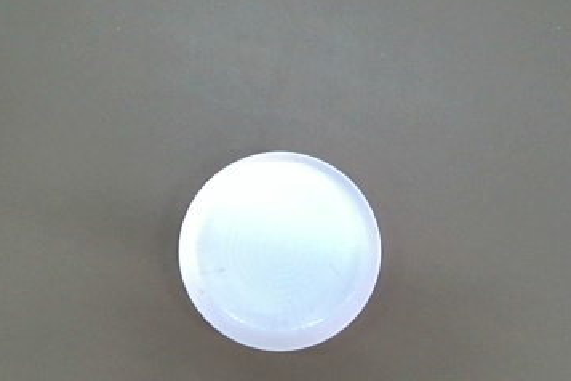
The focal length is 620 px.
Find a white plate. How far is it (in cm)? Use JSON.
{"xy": [282, 250], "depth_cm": 57.6}
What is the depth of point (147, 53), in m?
0.56
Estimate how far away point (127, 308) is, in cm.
59.4
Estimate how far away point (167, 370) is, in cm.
60.1
